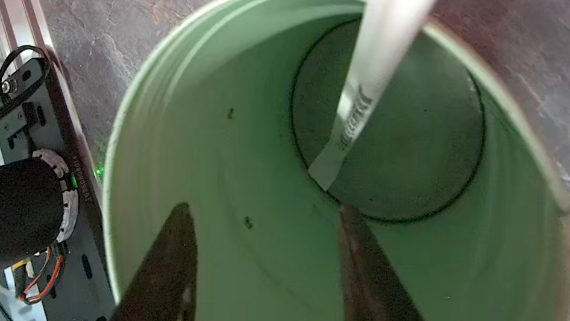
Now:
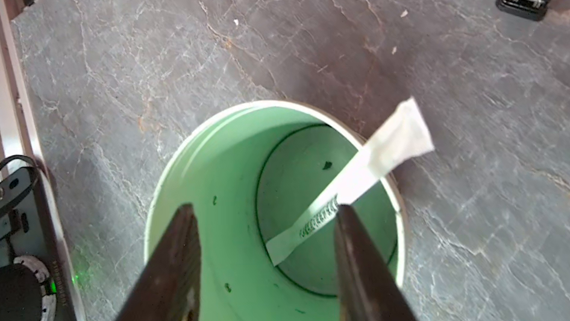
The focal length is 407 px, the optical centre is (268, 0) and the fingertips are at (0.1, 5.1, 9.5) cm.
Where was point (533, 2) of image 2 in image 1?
out of view
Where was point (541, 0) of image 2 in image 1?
out of view
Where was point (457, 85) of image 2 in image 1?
out of view
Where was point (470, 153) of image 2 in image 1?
out of view
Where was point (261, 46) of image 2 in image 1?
out of view
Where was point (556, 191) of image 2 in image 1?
out of view
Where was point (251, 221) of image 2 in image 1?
[284, 134]
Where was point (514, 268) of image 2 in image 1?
out of view
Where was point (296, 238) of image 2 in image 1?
[337, 152]
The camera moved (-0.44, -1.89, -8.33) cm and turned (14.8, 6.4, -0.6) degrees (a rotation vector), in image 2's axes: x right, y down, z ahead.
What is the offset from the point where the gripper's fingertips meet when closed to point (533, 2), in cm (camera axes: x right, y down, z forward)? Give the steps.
Same point in image 1: out of view, so can't triangulate
Estimated depth ≈ 27.6 cm
Right of the camera = (x − centre x) × depth ÷ focal length = (533 − 268) × 27.6 ÷ 407 = 18.0 cm
Down from the camera = (y − centre y) × depth ÷ focal length = (2 − 0) × 27.6 ÷ 407 = 0.1 cm
Offset = (right, down, depth) − fingertips = (18.0, 0.1, 27.6) − (0.1, 5.1, 9.5) = (17.9, -5.0, 18.1) cm
Is that point where the fingertips would close? no
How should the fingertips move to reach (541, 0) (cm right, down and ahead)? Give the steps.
Same point in image 1: out of view, so can't triangulate
Estimated depth ≈ 27.1 cm
Right of the camera = (x − centre x) × depth ÷ focal length = (541 − 268) × 27.1 ÷ 407 = 18.2 cm
Down from the camera = (y − centre y) × depth ÷ focal length = (0 − 0) × 27.1 ÷ 407 = 0.0 cm
Offset = (right, down, depth) − fingertips = (18.2, 0.0, 27.1) − (0.1, 5.1, 9.5) = (18.1, -5.1, 17.6) cm
Is that point where the fingertips would close? no
